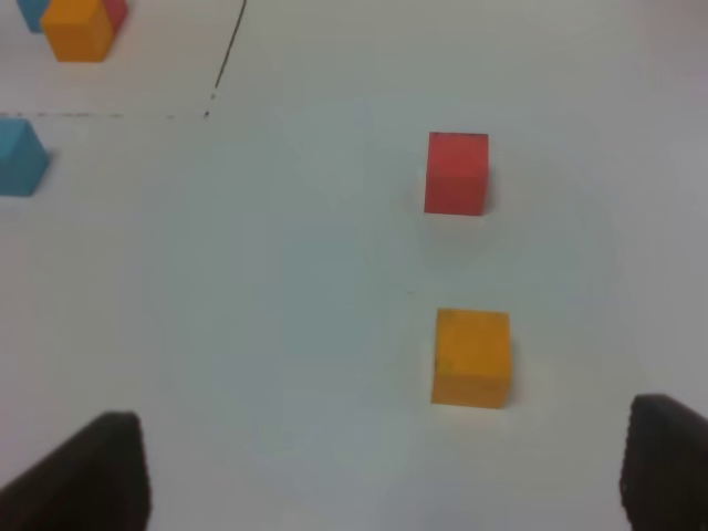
Is the straight-line separation between the orange block seen at (472, 342) and the gripper's fingertips at most 5.3 inches? Write 1 for yes and 0 for no. Answer: 0
The red block seen at (458, 155) is the destination. Which way should the blue block seen at (23, 155) be pushed: left or right? Answer: Right.
In the wrist camera image, which vertical direction is the red block seen at (458, 155) from the orange block seen at (472, 342)? Reply with down or up. Answer: Up.
would the gripper's fingertips end up beyond the red block seen at (458, 155) after going 20 inches forward? Write 1 for yes and 0 for no. Answer: 1
